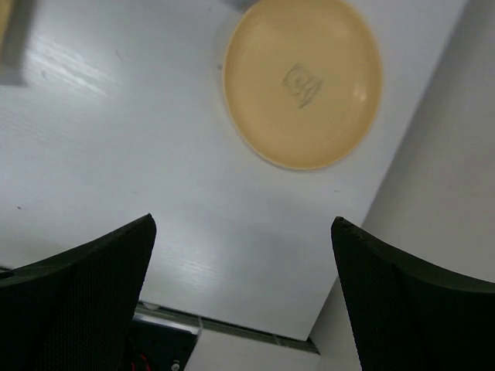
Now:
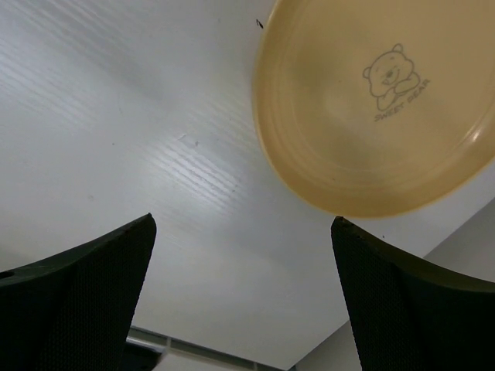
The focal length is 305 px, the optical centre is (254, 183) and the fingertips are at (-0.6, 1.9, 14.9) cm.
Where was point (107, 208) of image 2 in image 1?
[148, 199]
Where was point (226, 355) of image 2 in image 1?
[247, 328]
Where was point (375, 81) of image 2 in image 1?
[291, 86]
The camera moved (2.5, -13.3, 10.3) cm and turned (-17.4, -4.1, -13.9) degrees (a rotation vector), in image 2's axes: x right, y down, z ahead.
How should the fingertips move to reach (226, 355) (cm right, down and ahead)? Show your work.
Same point in image 1: (247, 328)
Lens distortion: small
Without the rotation = (247, 328) rotated by (17.4, 4.1, 13.9) degrees = (247, 224)
Parallax in y = 224 - 355 = -131 px
Pixels from centre = 224 - 183 = 41 px
Depth = (focal length * move down - pixels from centre * move ahead) / parallax = (305 * (-13.3) - 41 * 10.3) / (-131) = (-4056.5 - 422.3) / (-131) = -4478.8 / (-131) = 34.2 cm
Right of the camera ~ -3.2 cm
Down from the camera ~ 19.5 cm
Offset = (right, down, depth) - fingertips = (-3.2, 19.5, 34.2) - (-0.6, 1.9, 14.9) = (-2.6, 17.6, 19.3) cm
Would the fingertips close on that exact spot? no
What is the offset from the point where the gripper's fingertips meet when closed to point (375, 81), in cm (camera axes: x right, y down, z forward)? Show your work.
Same point in image 1: (291, 86)
Lens distortion: small
Without the rotation = (291, 86) rotated by (17.4, 4.1, 13.9) degrees = (360, -15)
Parallax in y = -15 - 81 = -96 px
Pixels from centre = -15 - 183 = -198 px
Depth = (focal length * move down - pixels from centre * move ahead) / parallax = (305 * (-13.3) - (-198) * 10.3) / (-96) = (-4056.5 - (-2039.4)) / (-96) = -2017.1 / (-96) = 21.0 cm
Right of the camera = (x - centre x) * depth / focal length = (375 - 254) * 21.0 / 305 = 8.3 cm
Down from the camera = (y - centre y) * depth / focal length = (81 - 183) * 21.0 / 305 = -7.0 cm
Offset = (right, down, depth) - fingertips = (8.3, -7.0, 21.0) - (-0.6, 1.9, 14.9) = (8.9, -8.9, 6.1) cm
Would the fingertips close on that exact spot? no
